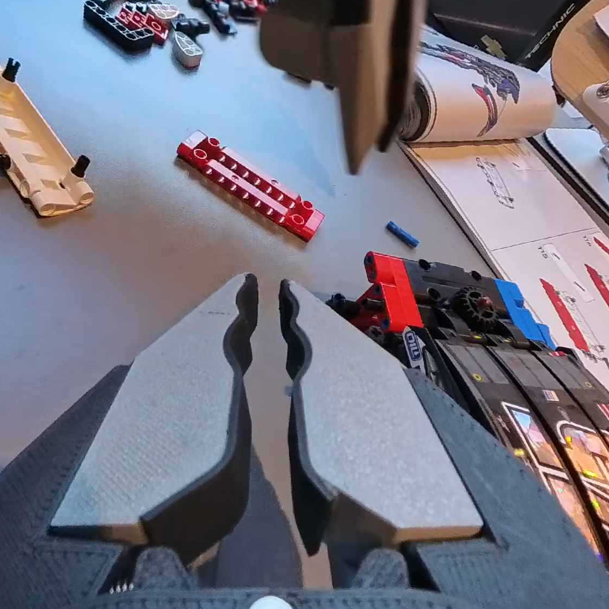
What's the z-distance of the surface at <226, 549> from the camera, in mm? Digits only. 145
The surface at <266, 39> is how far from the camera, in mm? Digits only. 200
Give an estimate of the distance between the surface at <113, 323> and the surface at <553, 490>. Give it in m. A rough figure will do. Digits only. 0.16
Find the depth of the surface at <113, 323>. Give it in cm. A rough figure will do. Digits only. 17
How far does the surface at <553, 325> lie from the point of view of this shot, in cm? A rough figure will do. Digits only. 32
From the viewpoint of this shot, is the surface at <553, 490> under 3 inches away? nope
